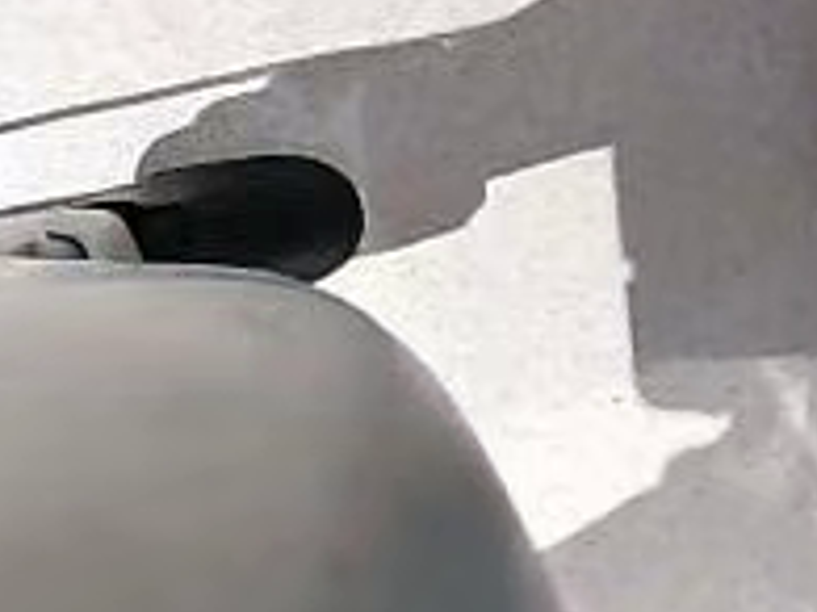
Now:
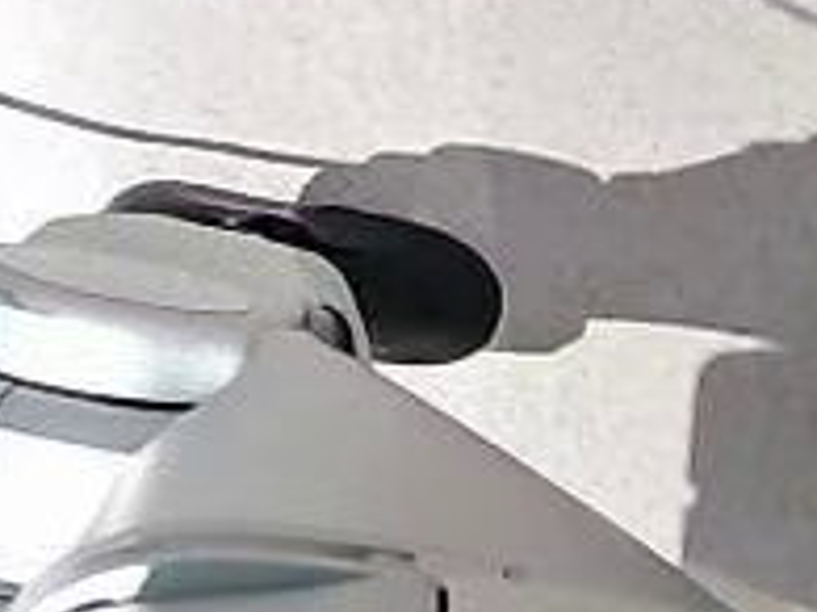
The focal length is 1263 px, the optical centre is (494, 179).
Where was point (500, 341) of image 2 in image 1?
[374, 242]
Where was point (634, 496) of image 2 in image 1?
[566, 322]
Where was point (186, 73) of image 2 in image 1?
out of view
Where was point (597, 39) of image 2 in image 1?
out of view
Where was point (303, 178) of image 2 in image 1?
[118, 158]
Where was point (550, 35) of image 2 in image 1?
out of view
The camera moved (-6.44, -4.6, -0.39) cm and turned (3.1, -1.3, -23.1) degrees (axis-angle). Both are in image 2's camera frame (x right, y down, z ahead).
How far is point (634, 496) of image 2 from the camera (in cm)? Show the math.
Match in image 1: (566, 322)
Lens distortion: small
With the camera's turn undone = (566, 322) rotated by (-3.1, 1.3, 23.1) degrees = (519, 413)
Disparity in x = 519 − 634 = -115 px
Pixels from centre = 519 − 494 = 25 px
Depth = (focal length × move right − pixels from centre × move ahead) / disparity = (1263 × (-6.44) − 25 × (-0.39)) / (-115) = (-8133.72 − (-9.75)) / (-115) = -8123.97 / (-115) = 70.6 cm
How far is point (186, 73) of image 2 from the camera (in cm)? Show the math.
Match in image 1: out of view, so can't triangulate
Depth ≈ 63.7 cm
